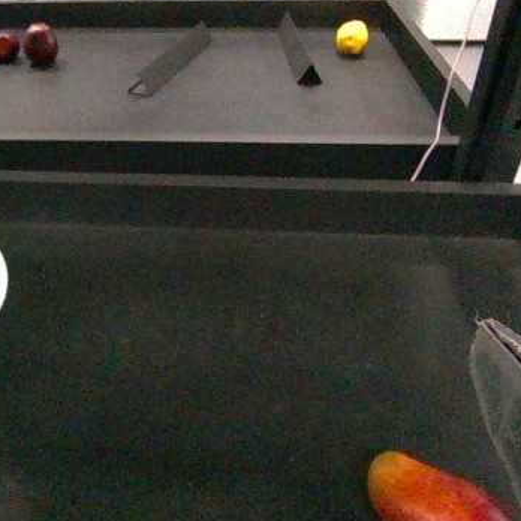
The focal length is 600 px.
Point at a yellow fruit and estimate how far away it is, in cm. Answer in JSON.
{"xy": [352, 38], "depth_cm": 130.0}
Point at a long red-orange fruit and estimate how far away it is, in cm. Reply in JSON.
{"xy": [445, 509], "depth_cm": 43.5}
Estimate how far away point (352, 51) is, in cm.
132.0
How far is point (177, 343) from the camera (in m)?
0.639
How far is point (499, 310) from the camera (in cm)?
66.9
